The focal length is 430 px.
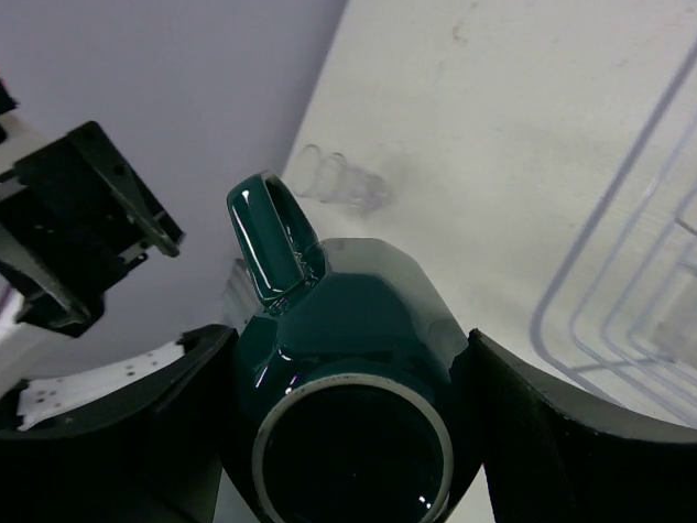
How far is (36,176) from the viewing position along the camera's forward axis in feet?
0.931

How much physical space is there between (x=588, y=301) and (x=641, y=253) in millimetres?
51

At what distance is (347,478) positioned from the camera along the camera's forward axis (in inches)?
3.89

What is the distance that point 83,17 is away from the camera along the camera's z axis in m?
0.600

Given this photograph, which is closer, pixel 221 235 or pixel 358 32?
pixel 358 32

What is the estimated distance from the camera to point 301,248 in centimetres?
12.9

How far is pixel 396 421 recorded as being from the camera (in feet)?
0.313

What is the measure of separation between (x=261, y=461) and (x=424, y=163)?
1.482 ft

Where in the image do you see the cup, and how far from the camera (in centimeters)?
(347, 361), 9.4 centimeters

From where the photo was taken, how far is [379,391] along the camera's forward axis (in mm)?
93

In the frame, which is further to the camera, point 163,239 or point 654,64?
point 654,64

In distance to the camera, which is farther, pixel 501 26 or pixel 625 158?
pixel 501 26

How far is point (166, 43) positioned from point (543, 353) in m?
0.671

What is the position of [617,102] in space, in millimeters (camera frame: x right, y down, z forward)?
(215, -127, 341)

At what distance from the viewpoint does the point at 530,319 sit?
0.366m

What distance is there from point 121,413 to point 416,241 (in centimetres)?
43.9

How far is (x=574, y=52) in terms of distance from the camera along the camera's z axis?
1.241ft

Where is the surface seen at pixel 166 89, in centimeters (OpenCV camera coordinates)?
(-28.6, -27.0, 68.6)
